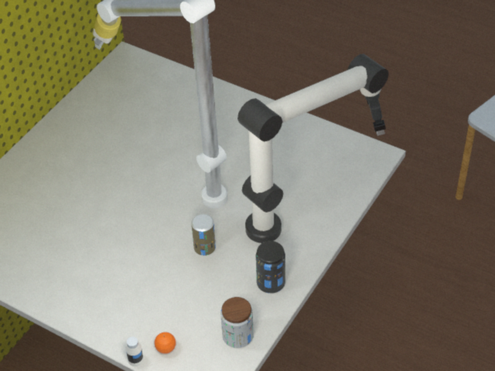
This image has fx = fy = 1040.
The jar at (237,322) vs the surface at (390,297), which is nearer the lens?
the jar at (237,322)
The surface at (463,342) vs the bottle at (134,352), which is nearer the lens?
the bottle at (134,352)
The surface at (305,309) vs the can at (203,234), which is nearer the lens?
the can at (203,234)
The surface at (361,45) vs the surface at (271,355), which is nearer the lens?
the surface at (271,355)
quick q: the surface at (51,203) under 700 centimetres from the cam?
yes
